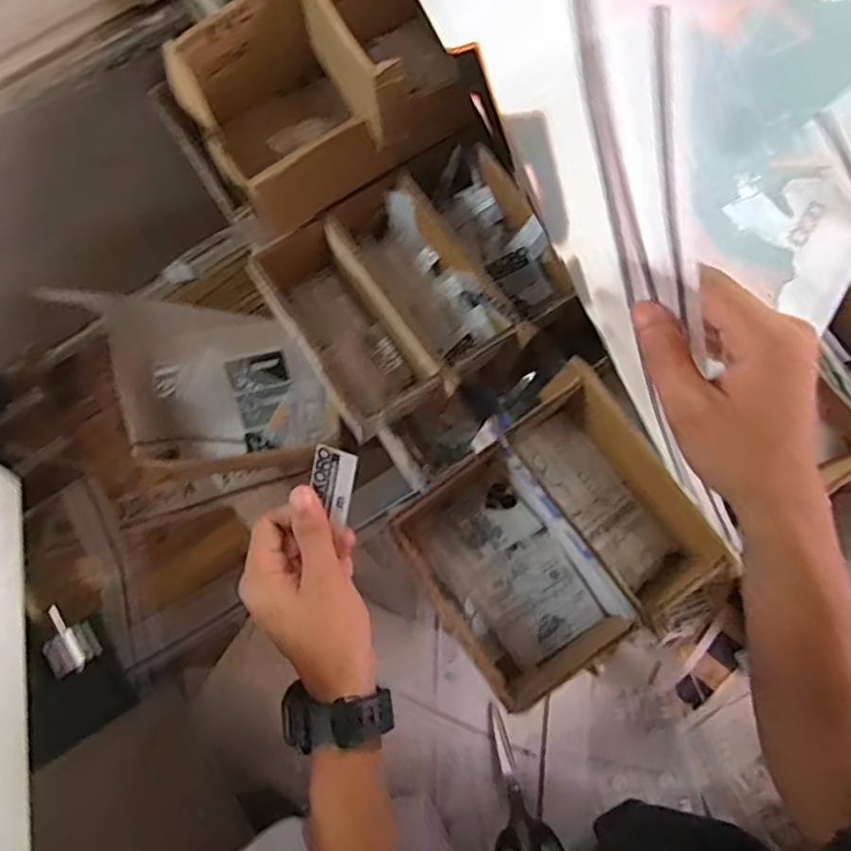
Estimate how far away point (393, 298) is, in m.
0.456
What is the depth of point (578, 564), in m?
0.416
